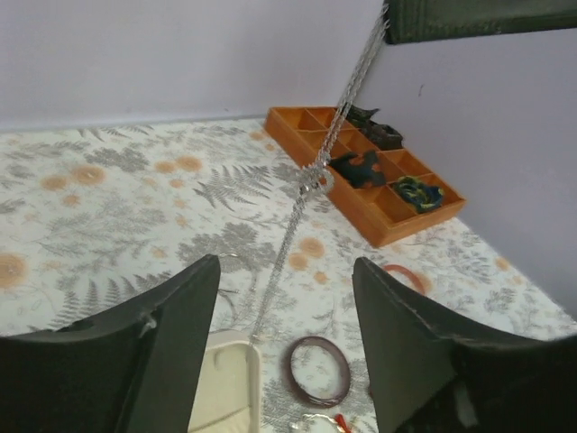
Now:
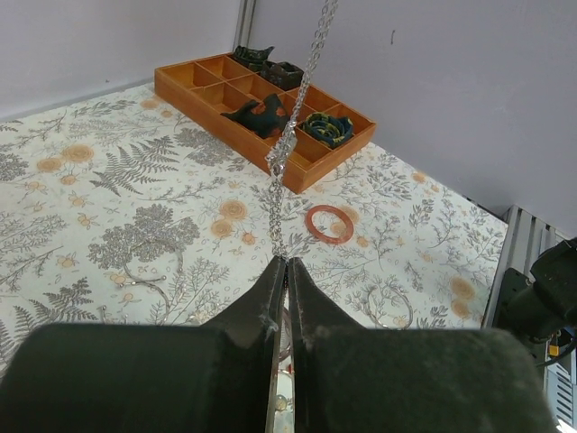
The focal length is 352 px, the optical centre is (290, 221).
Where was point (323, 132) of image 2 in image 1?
[411, 195]
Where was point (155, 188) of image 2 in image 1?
[245, 209]
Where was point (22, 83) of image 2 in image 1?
[163, 97]
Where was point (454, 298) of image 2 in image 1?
hidden
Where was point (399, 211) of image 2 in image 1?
[475, 292]
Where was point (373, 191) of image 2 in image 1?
[450, 266]
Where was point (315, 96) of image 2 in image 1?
[409, 162]
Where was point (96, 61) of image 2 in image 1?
[223, 91]
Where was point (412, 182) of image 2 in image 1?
[493, 267]
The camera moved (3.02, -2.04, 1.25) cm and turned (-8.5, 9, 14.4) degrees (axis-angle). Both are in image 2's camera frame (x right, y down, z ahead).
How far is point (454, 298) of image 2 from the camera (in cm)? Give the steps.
Match in image 1: hidden, so can't triangulate
Depth: about 50.2 cm
